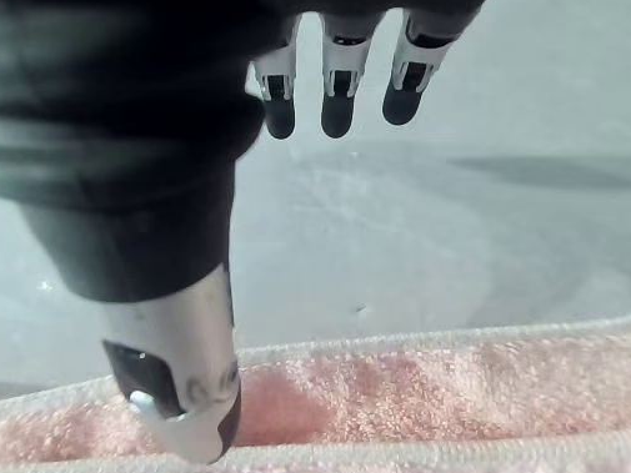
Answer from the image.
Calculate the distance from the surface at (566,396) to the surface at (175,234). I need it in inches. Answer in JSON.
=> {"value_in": 8.9}
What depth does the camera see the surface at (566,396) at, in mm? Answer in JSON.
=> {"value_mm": 207}
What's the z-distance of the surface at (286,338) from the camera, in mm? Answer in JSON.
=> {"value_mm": 190}
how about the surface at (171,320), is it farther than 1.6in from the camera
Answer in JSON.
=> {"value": true}
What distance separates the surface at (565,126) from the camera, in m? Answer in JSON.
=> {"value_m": 0.244}
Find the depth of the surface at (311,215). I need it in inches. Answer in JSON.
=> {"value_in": 8.1}
